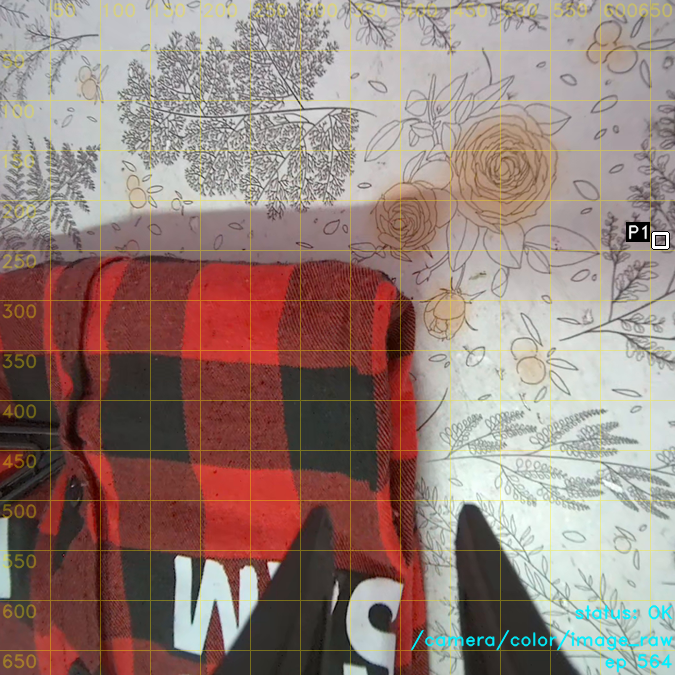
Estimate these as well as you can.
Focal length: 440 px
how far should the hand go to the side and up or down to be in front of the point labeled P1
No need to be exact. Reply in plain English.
Move 9 centimetres right and 3 centimetres up.
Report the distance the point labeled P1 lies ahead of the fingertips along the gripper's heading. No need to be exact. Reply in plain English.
8 centimetres along the approach axis.
